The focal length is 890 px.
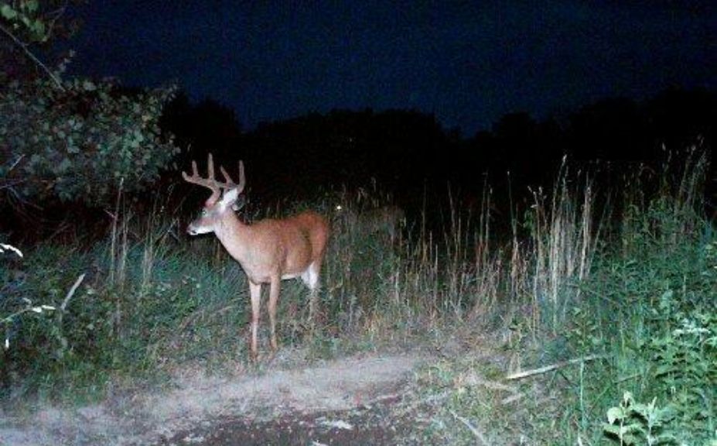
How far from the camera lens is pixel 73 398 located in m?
6.79

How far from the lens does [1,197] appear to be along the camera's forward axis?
741 centimetres

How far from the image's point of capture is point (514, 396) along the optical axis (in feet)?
19.8

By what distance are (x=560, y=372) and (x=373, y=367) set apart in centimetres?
222

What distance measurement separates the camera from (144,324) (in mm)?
7883

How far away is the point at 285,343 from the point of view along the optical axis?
8.96 meters

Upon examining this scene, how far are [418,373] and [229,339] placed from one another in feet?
8.03

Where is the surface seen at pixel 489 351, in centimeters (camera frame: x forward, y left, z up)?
(733, -108, -106)

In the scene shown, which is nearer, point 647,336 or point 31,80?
point 647,336

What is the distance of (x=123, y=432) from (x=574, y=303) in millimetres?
3683

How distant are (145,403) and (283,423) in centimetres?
117

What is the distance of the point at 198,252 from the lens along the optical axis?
11750 mm

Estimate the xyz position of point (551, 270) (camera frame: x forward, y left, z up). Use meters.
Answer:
(7.72, -1.67, -0.41)

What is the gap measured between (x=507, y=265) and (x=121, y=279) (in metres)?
5.63

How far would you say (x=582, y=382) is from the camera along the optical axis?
5148 mm

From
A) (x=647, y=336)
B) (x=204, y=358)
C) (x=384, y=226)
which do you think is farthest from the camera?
(x=384, y=226)

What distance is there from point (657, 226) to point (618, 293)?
3.87 ft

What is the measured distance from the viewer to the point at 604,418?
523cm

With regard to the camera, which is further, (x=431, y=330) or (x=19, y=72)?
(x=431, y=330)

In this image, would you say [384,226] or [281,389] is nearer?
[281,389]

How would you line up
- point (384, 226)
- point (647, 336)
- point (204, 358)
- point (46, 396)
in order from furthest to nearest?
point (384, 226) → point (204, 358) → point (46, 396) → point (647, 336)

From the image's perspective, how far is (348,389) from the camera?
7.29 metres

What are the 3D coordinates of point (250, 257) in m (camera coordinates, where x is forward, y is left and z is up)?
(9.38, 1.14, -0.36)
